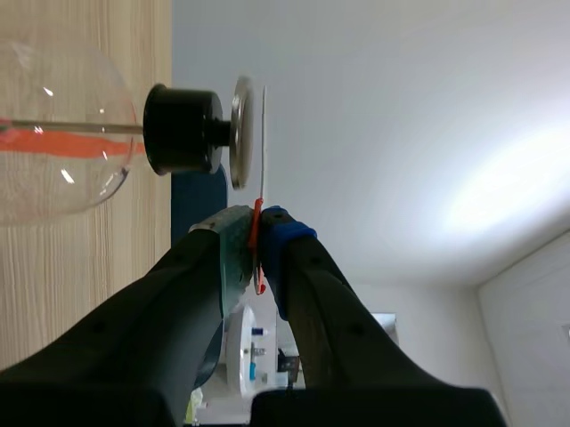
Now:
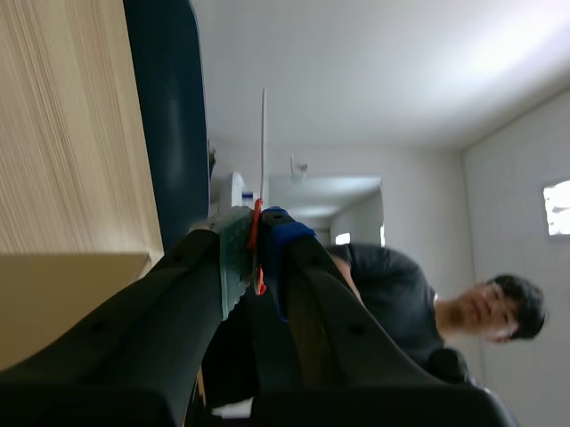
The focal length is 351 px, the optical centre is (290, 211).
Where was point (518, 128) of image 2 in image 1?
[527, 265]
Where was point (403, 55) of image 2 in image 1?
[405, 200]
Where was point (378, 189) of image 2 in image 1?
[392, 325]
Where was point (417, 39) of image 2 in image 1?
[417, 187]
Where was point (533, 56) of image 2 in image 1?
[526, 201]
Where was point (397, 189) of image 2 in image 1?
[413, 327]
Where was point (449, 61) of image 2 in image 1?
[449, 205]
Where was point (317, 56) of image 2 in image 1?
[327, 201]
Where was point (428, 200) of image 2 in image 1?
[447, 339]
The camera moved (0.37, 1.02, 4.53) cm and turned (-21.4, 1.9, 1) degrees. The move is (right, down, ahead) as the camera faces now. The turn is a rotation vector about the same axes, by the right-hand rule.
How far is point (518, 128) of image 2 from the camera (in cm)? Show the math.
In image 1: (527, 265)
Lens distortion: small
Corrected for the turn = (527, 265) rotated by (21.4, -1.9, -1) degrees = (514, 128)
Shift in x = 514 - 518 = -4 px, too small to triangulate
Depth by eye: about 216.1 cm
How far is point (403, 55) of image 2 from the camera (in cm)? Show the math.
In image 1: (405, 200)
Lens distortion: small
Corrected for the turn = (405, 200) rotated by (21.4, -1.9, -1) degrees = (400, 59)
Shift in y = 59 - 55 = 4 px, too small to triangulate
Depth by eye: about 154.5 cm
